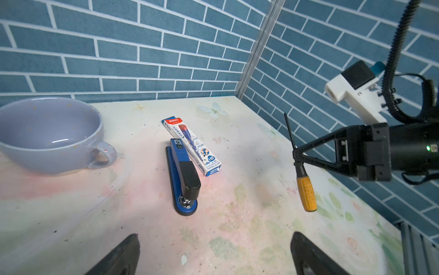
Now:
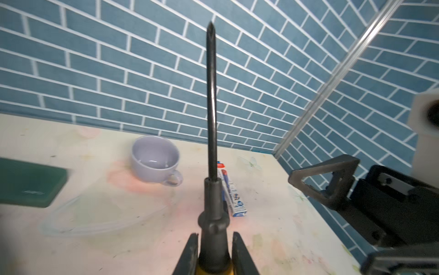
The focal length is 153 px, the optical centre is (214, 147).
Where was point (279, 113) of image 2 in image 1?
[233, 37]
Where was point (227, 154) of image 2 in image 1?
[183, 106]
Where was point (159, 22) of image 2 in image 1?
out of view
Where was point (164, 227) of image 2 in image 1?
[108, 227]
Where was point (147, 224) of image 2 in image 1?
[75, 235]
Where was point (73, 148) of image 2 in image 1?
out of view
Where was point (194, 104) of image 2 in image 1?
[110, 39]
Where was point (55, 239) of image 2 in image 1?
out of view
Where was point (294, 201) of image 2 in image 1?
[266, 137]
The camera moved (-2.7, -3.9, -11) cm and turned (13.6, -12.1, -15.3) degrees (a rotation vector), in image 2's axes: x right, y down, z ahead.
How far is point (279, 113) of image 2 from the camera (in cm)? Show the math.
Match in image 1: (233, 37)
Lens distortion: small, but non-square pixels can throw off triangulation
Estimated depth ≈ 70.6 cm
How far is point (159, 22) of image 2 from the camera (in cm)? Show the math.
Match in image 1: out of view, so can't triangulate
Estimated depth ≈ 37.7 cm
